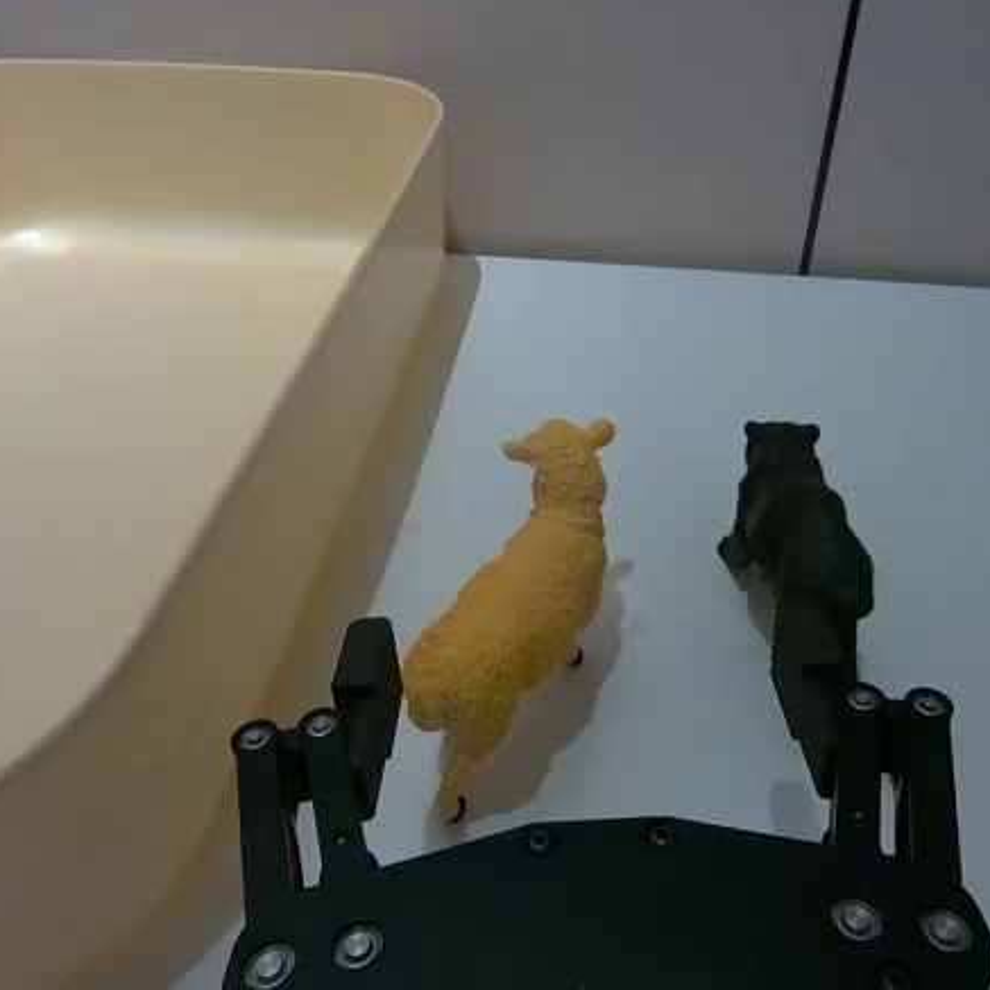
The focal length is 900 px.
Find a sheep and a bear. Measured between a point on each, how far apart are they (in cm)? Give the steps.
Sheep: at (515, 612), depth ≈ 20.0 cm
Bear: at (798, 535), depth ≈ 21.8 cm
Gap in the image plane ≈ 7.0 cm
Depth gap = 21.8 - 20.0 = 1.8 cm
Distance = sqrt(gap in the image plane^2 + depth gap^2) = sqrt(7.0^2 + 1.8^2) = 7.2 cm
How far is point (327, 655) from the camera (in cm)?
25.3
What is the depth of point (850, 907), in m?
0.104
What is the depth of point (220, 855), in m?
0.209
